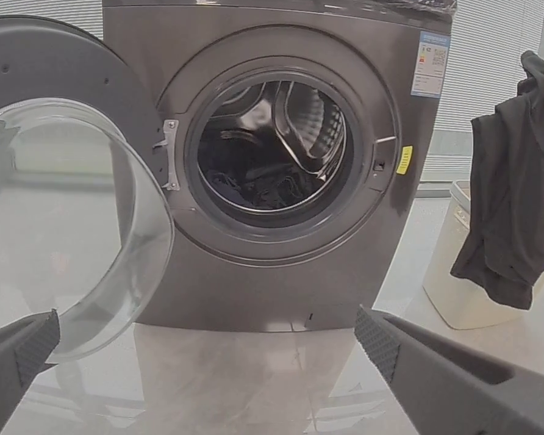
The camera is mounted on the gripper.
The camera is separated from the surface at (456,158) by 1.595 meters.
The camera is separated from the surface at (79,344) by 0.321 meters.
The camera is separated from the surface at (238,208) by 0.675 meters.
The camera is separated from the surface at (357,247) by 0.681 meters.
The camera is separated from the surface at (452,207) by 0.846 meters.
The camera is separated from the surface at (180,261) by 0.634 meters.
